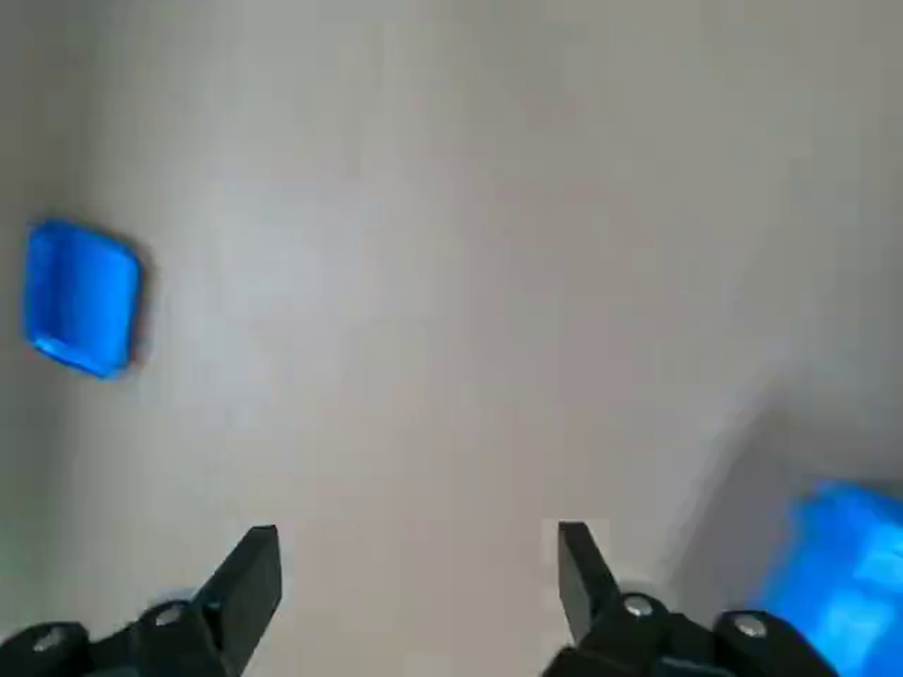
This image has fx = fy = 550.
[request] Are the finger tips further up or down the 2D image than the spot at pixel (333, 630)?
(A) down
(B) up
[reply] (B) up
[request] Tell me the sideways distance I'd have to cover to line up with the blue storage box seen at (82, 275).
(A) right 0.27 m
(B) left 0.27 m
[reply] (B) left 0.27 m
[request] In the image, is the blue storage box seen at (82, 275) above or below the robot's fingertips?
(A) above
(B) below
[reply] (A) above
